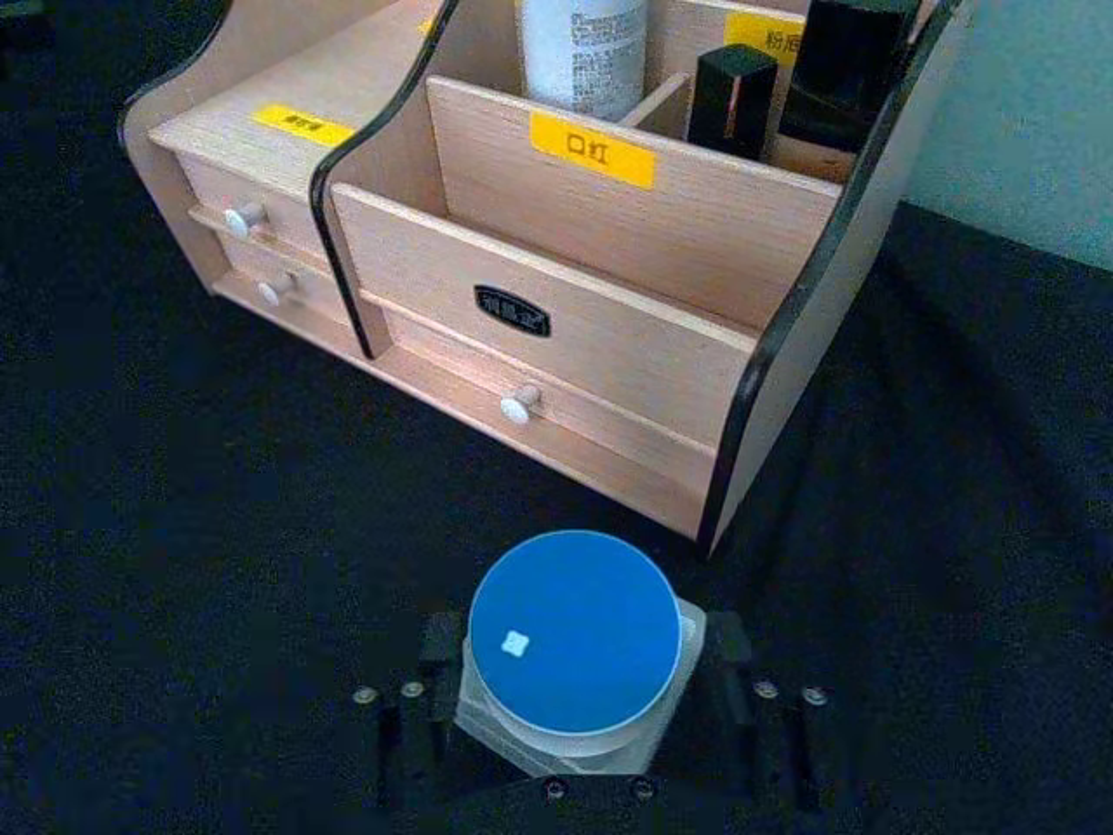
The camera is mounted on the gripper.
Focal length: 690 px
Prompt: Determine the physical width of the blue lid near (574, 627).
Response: 4.5 centimetres

